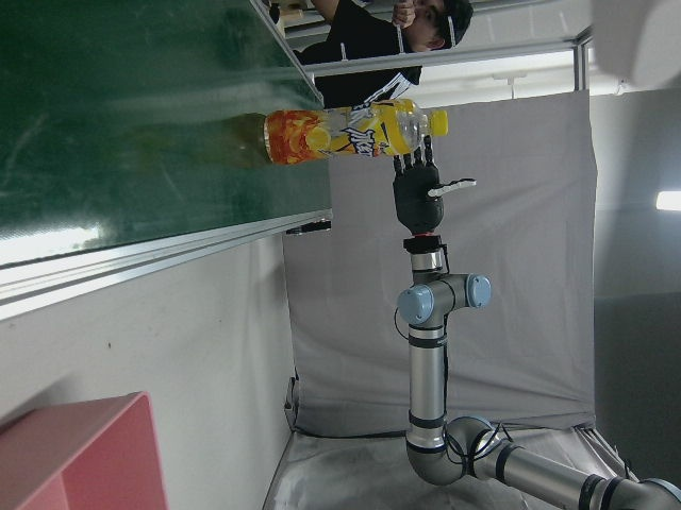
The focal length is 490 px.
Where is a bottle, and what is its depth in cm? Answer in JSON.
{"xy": [384, 128], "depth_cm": 59.2}
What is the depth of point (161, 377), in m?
0.705
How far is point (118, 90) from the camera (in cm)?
25.7
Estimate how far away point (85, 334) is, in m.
0.541
